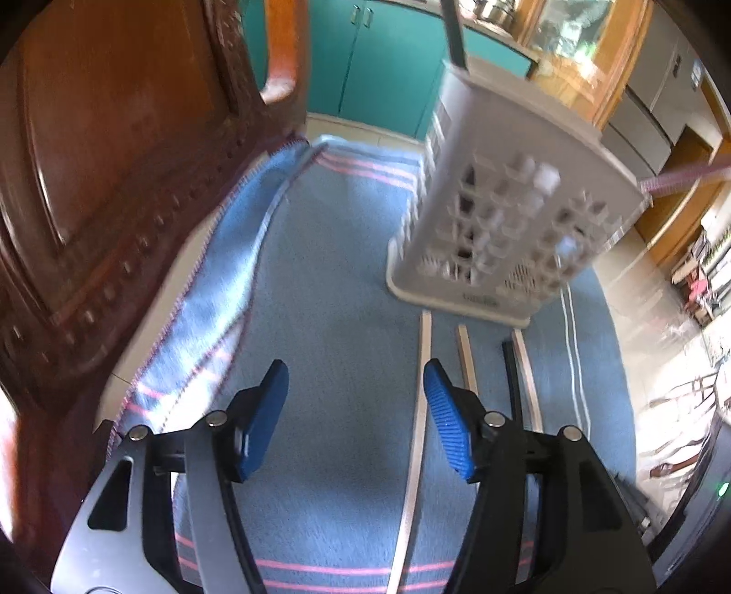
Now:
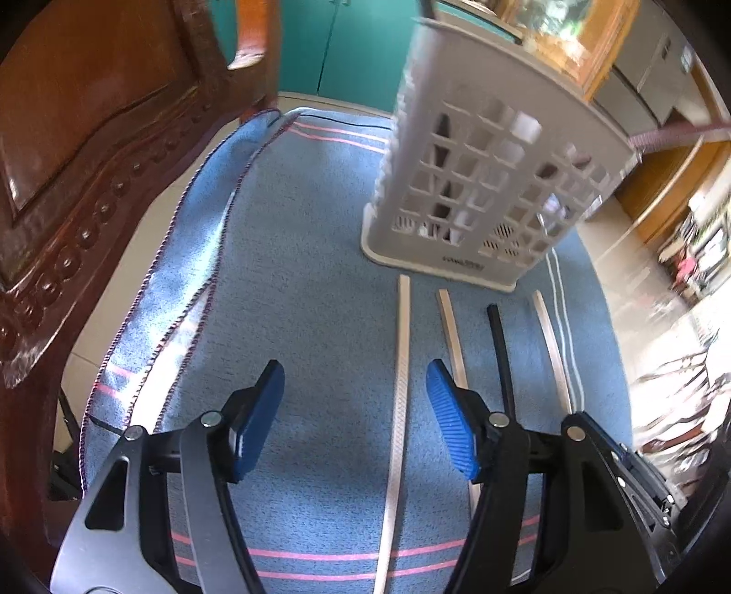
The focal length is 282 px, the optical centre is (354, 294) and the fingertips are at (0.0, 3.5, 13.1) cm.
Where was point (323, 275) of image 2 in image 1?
[350, 311]
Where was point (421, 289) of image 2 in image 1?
[441, 325]
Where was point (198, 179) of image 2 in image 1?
[229, 209]
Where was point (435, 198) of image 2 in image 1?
[458, 244]
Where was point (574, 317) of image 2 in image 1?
[584, 348]
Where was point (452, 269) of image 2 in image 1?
[472, 306]
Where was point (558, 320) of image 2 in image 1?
[569, 353]
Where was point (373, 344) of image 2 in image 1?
[395, 377]
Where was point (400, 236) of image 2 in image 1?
[424, 277]
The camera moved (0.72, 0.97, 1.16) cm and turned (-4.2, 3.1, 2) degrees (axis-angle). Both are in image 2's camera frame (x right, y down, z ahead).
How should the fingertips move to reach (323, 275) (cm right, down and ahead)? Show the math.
In image 1: (350, 311)
Lens distortion: small
Corrected for the turn = (350, 311) rotated by (4.2, -3.1, -2) degrees = (335, 291)
Disparity in y = 291 − 275 = 16 px
Pixels from centre = 291 − 294 = -3 px
Depth = (focal length × move down − pixels from centre × move ahead) / disparity = (282 × 0.97 − (-3) × 1.16) / 16 = (273.54 − (-3.48)) / 16 = 277.02 / 16 = 17.3 cm
Right of the camera = (x − centre x) × depth / focal length = (323 − 354) × 17.3 / 282 = -1.9 cm
Down from the camera = (y − centre y) × depth / focal length = (275 − 294) × 17.3 / 282 = -1.2 cm
From the fingertips = (right, down, depth) − fingertips = (-1.9, -1.2, 17.3) − (0.0, 3.5, 13.1) = (-1.9, -4.7, 4.2) cm
Between the fingers? no
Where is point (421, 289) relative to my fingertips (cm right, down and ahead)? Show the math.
In image 1: (441, 325)
Lens distortion: too large to triangulate
Depth by eye ≈ 19.0 cm
Right of the camera = (x − centre x) × depth / focal length = (421 − 354) × 19.0 / 282 = 4.5 cm
Down from the camera = (y − centre y) × depth / focal length = (289 − 294) × 19.0 / 282 = -0.3 cm
From the fingertips = (right, down, depth) − fingertips = (4.5, -0.3, 19.0) − (0.0, 3.5, 13.1) = (4.5, -3.8, 5.9) cm
Between the fingers? no
